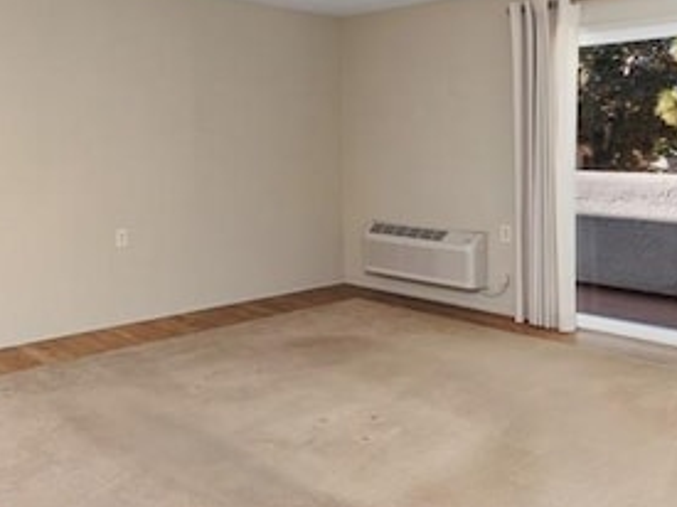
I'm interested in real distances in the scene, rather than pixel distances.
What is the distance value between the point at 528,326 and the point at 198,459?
3004mm

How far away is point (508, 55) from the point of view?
5149mm

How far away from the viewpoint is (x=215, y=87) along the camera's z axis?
5.17m

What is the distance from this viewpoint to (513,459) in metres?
3.09

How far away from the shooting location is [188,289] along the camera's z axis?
521 cm

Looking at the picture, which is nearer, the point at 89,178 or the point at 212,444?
the point at 212,444

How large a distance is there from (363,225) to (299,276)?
29.3 inches

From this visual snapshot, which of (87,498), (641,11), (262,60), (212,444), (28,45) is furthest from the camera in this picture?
(262,60)

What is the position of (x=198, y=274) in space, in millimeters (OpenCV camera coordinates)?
(-1105, 151, 5266)

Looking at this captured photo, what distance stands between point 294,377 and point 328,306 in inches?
65.2

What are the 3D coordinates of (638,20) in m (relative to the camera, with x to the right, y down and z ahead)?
(1.90, -1.53, 4.68)

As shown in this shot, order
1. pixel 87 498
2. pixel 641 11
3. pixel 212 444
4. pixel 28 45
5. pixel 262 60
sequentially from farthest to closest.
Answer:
pixel 262 60 > pixel 641 11 > pixel 28 45 > pixel 212 444 > pixel 87 498

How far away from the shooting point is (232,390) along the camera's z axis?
3649 millimetres

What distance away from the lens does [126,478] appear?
2.66 m

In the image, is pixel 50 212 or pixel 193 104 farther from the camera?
pixel 193 104

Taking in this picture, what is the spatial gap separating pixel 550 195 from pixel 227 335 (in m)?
2.37

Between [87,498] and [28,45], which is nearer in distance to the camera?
[87,498]

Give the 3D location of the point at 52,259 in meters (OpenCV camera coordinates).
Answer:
(-1.89, 0.05, 4.31)

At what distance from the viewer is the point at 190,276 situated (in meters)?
5.22

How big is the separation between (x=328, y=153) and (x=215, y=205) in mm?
1352

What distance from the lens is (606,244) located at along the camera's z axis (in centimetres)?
520

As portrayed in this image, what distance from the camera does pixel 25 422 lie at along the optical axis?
306cm

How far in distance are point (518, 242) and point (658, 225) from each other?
0.86 m
